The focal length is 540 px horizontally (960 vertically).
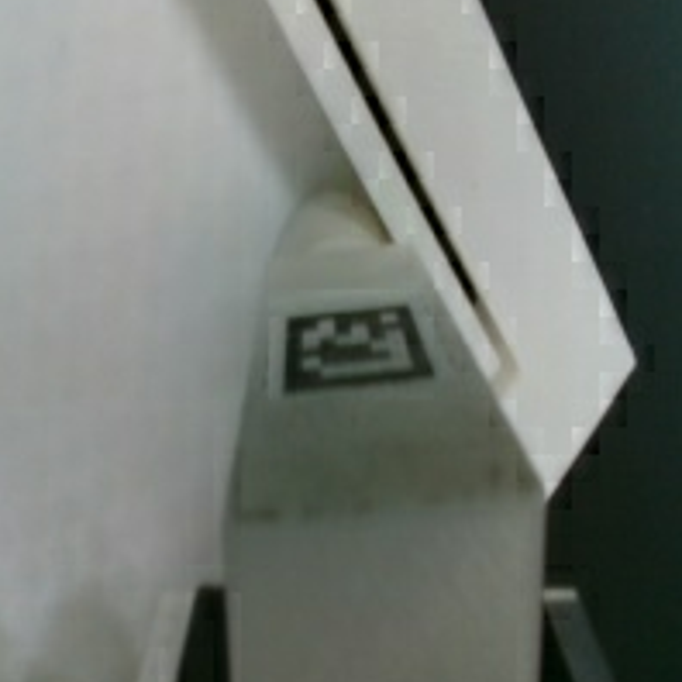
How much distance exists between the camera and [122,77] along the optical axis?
12.8 centimetres

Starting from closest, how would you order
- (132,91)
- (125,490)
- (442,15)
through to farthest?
(442,15), (132,91), (125,490)

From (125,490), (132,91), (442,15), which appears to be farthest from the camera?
(125,490)

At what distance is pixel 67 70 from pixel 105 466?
59 mm

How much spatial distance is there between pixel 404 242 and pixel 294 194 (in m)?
0.04

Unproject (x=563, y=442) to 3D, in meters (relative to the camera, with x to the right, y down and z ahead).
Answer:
(0.051, 0.013, 0.126)

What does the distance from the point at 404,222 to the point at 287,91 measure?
0.04 metres

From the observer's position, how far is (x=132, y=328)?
14.1cm

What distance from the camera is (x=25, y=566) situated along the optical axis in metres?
0.15

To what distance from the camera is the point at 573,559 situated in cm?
16.9

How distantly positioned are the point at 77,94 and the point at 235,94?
1.46 inches

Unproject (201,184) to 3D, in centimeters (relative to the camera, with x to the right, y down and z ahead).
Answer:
(-3.5, -2.2, 13.5)

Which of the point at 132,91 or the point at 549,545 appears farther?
the point at 549,545

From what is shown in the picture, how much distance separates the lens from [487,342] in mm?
121

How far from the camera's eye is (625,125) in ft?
0.47

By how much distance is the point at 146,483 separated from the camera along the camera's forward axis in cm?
15.0

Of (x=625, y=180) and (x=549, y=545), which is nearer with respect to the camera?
(x=625, y=180)

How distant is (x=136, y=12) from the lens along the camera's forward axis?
12.6 centimetres

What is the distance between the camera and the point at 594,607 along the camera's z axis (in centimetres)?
17.3

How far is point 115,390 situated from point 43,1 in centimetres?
5.6

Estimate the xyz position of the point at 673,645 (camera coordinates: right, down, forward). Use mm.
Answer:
(108, 56, 179)

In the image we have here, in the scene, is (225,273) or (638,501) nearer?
(225,273)

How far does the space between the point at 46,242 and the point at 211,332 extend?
0.04 meters
